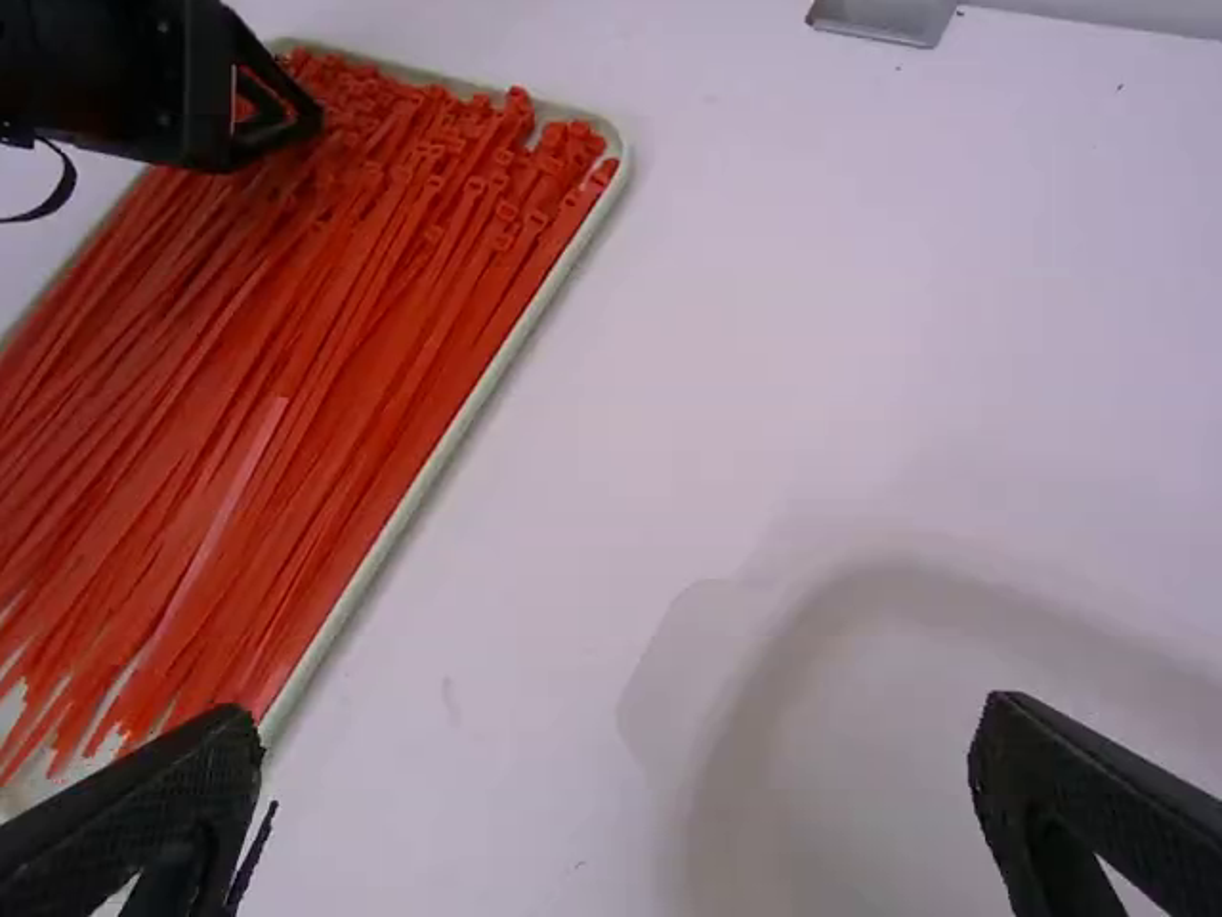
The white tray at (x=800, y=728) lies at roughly 24 cm from the camera.
